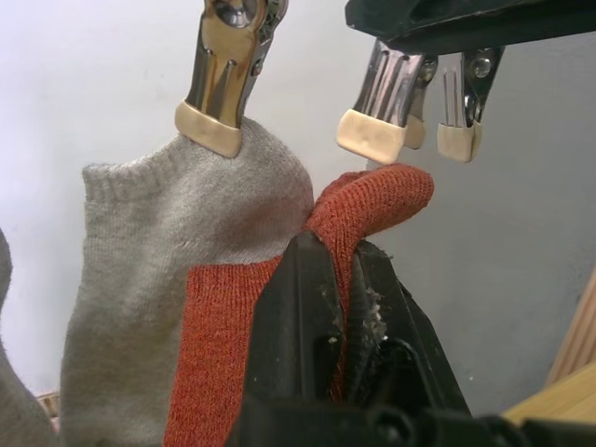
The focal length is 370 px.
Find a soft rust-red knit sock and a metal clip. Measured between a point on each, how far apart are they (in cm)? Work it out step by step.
Soft rust-red knit sock: pixel (363, 204), depth ~ 9.0 cm
Metal clip: pixel (468, 79), depth ~ 12.4 cm
Difference in the image plane ~ 6.2 cm
Depth difference = 12.4 - 9.0 = 3.4 cm
Total distance = sqrt(difference in the image plane**2 + depth difference**2) = sqrt(6.2**2 + 3.4**2) = 7.1 cm
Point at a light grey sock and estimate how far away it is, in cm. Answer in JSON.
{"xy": [174, 209], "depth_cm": 10.3}
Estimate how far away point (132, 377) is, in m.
0.122
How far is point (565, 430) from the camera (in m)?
0.050
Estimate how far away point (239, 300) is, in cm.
9.8
